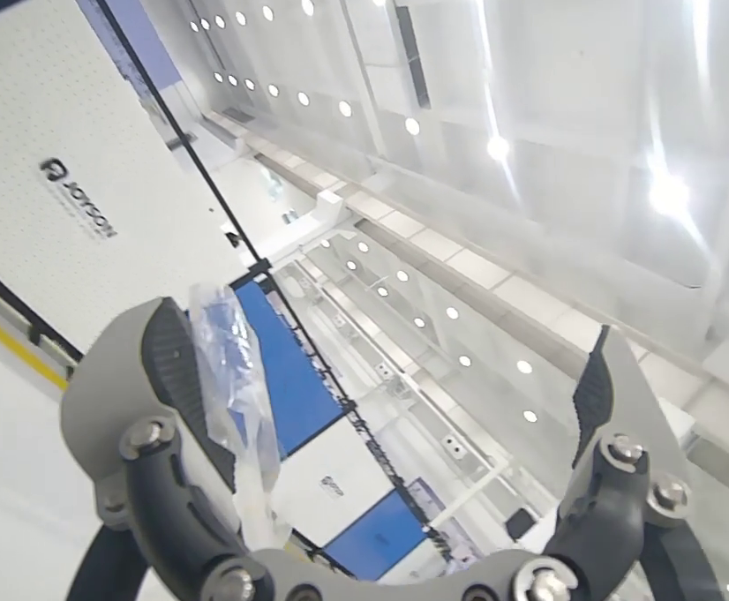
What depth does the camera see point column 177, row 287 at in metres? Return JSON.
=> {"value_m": 2.29}
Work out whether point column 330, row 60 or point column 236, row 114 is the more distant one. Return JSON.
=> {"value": "point column 236, row 114"}
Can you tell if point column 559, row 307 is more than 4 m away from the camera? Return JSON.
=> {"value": true}
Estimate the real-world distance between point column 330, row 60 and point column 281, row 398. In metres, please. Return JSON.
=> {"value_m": 11.75}
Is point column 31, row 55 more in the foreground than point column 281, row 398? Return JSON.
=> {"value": true}
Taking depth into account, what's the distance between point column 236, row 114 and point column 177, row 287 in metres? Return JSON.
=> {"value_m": 17.06}
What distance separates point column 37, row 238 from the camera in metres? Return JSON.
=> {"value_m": 1.91}
